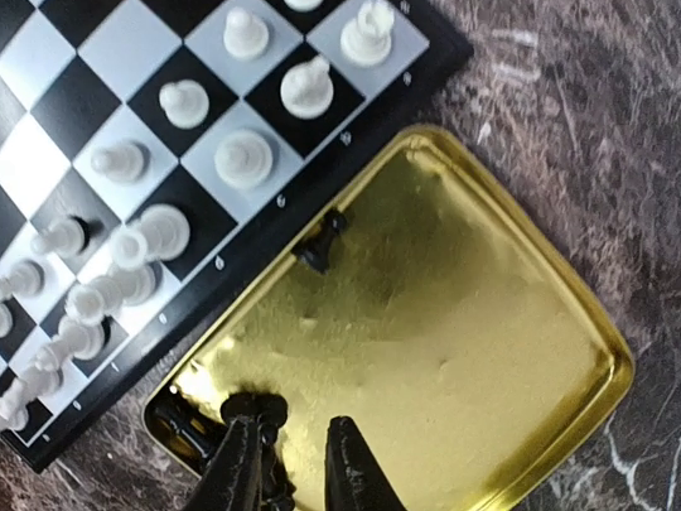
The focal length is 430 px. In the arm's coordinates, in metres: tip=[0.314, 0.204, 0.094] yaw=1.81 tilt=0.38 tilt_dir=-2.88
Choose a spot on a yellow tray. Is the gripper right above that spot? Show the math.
Yellow tray: pixel (449, 332)
Spot straight below the gripper: (295, 332)
Gap right in the image ≈ 0.065 m
Gap up in the image ≈ -0.002 m
Image right, in the arm's axes = (cos(yaw), sin(yaw)) = (cos(1.81), sin(1.81)) = (-0.237, 0.972)
Image up, in the arm's axes = (-sin(yaw), cos(yaw)) = (-0.972, -0.237)
Move = gap right × image right + gap up × image up = 0.065 × (-0.237, 0.972) + (-0.002) × (-0.972, -0.237) = (-0.013, 0.064) m
New position = tip + move = (0.314, 0.204) + (-0.013, 0.064) = (0.301, 0.268) m
Length of the move = √((-0.013)² + 0.064²) = 0.065 m
Lined up (within 0.02 m)? 0.065 ≥ 0.02, so no
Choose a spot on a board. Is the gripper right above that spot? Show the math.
Board: pixel (38, 57)
Spot straight below the gripper: (295, 332)
Gap right in the image ≈ -0.103 m
Gap up in the image ≈ 0.114 m
Image right, in the arm's axes = (cos(yaw), sin(yaw)) = (cos(1.81), sin(1.81)) = (-0.237, 0.972)
Image up, in the arm's axes = (-sin(yaw), cos(yaw)) = (-0.972, -0.237)
Move = gap right × image right + gap up × image up = -0.103 × (-0.237, 0.972) + 0.114 × (-0.972, -0.237) = (-0.086, -0.127) m
New position = tip + move = (0.314, 0.204) + (-0.086, -0.127) = (0.228, 0.077) m
Length of the move = √((-0.086)² + (-0.127)²) = 0.153 m
Lined up (within 0.02 m)? 0.153 ≥ 0.02, so no
